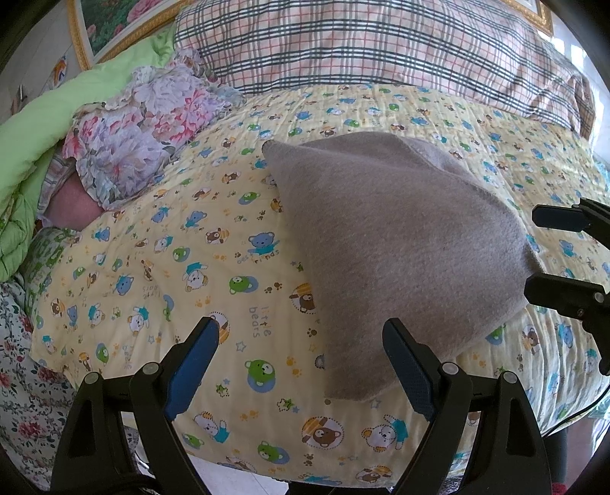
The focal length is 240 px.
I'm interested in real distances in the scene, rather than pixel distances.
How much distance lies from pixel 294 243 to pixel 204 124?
0.411 m

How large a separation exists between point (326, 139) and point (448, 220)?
190 millimetres

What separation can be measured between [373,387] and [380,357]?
0.018 metres

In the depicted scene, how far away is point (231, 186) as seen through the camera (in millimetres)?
311

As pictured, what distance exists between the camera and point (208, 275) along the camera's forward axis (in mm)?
215

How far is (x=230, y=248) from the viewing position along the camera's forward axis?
0.237m

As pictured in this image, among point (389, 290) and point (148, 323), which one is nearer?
point (389, 290)

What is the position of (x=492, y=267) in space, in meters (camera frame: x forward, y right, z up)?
(0.139, 0.148, -0.007)

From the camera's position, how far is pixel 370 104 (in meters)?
0.384

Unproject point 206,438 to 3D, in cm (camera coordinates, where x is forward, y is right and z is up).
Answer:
(13.8, -7.6, -14.5)

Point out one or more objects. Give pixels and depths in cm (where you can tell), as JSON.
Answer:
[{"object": "floor", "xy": [223, 471]}, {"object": "folded grey-brown knit garment", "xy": [397, 244], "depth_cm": 14.7}, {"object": "yellow bear-print sheet", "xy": [183, 259], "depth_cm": 23.2}]

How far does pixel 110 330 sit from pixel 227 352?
5.85 inches

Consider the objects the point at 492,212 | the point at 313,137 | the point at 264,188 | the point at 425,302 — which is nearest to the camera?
the point at 425,302

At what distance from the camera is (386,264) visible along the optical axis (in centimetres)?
14.2

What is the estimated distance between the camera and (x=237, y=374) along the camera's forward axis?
0.159 meters

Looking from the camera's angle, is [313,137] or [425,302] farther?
[313,137]

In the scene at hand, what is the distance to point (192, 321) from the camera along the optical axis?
18.5 cm

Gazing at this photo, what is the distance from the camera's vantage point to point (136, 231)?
0.285 m
